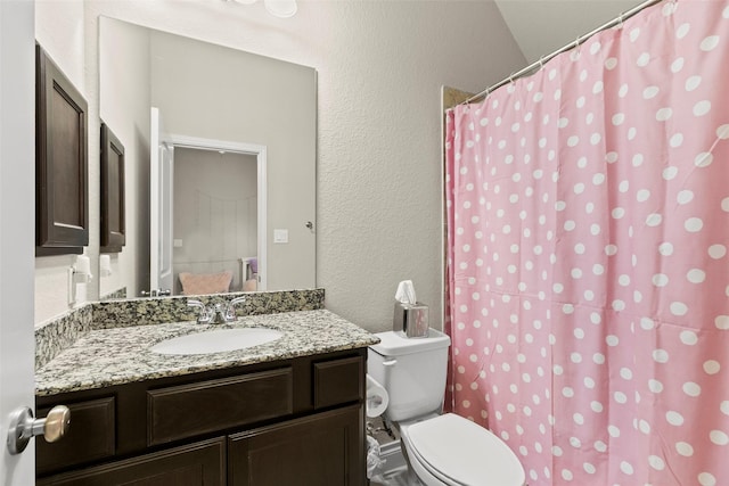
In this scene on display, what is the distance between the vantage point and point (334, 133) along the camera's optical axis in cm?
167

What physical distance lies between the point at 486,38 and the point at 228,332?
2.25 m

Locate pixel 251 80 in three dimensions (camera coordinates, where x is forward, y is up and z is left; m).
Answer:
(1.49, 0.73, 0.51)

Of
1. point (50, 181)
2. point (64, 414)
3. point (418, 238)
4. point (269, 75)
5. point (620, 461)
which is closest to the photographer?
point (64, 414)

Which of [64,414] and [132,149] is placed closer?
[64,414]

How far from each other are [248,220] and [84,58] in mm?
823

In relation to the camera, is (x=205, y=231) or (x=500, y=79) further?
(x=500, y=79)

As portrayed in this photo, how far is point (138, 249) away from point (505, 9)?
247 centimetres

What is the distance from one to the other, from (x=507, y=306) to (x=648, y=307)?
572 millimetres

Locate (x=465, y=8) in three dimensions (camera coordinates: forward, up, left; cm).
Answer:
(202, 142, -61)

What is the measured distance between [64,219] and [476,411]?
1914 millimetres

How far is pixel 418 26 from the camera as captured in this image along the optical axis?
1877 mm

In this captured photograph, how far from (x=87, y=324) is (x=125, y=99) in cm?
87

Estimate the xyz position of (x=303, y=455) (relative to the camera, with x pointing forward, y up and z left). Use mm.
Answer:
(1046, -669, 191)

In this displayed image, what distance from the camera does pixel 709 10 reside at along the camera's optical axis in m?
0.93

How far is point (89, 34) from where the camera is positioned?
125cm

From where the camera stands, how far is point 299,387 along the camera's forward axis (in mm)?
1040

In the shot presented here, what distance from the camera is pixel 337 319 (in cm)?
142

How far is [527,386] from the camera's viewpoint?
4.87 ft

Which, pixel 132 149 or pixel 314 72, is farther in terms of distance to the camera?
pixel 314 72

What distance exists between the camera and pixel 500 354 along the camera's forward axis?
1617 millimetres

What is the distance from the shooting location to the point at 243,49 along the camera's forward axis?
4.83ft

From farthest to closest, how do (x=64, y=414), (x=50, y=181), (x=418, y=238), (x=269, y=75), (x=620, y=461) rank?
(x=418, y=238), (x=269, y=75), (x=620, y=461), (x=50, y=181), (x=64, y=414)
